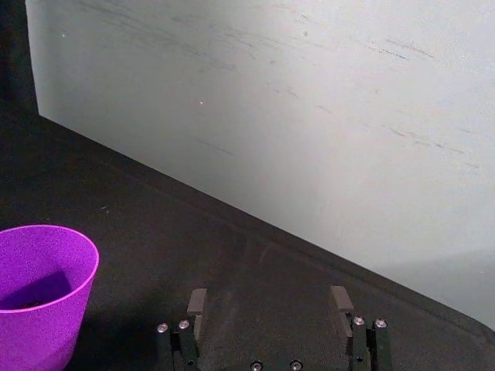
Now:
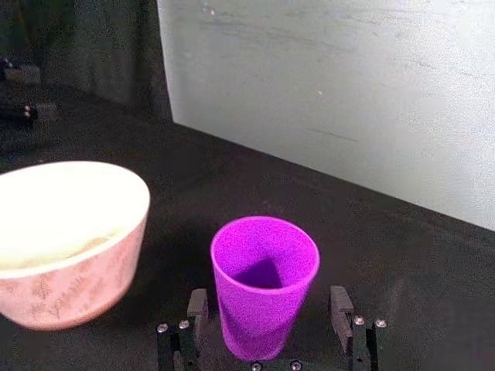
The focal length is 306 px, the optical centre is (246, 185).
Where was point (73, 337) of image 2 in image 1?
out of view
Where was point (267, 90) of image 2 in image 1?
[149, 91]
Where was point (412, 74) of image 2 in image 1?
[281, 100]
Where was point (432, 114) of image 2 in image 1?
[295, 139]
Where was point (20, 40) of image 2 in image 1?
out of view
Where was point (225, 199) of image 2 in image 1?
[56, 201]
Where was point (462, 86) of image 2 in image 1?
[318, 117]
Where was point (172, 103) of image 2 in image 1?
[41, 87]
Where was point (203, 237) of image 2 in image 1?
hidden
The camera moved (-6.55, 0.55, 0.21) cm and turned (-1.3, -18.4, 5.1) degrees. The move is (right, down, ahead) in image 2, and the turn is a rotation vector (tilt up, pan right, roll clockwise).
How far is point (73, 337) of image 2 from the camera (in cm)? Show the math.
Match in image 1: out of view, so can't triangulate
Estimated depth ≈ 21.8 cm
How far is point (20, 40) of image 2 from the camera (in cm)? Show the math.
Match in image 1: out of view, so can't triangulate
Estimated depth ≈ 70.7 cm
